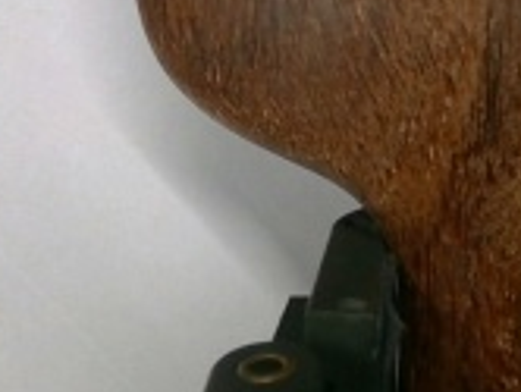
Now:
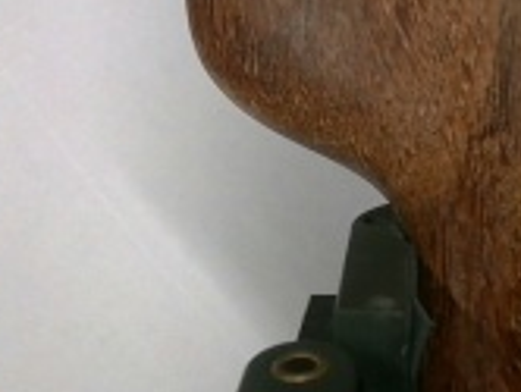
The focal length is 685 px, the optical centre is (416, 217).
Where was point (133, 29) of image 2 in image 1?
out of view
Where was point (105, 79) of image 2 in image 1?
out of view
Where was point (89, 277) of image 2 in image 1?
out of view
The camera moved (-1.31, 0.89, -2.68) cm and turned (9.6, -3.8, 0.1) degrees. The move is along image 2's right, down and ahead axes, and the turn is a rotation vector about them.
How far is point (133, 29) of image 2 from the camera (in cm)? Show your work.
Same point in image 1: out of view, so can't triangulate
Depth ~ 15.6 cm
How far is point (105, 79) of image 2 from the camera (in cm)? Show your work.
Same point in image 1: out of view, so can't triangulate
Depth ~ 15.2 cm
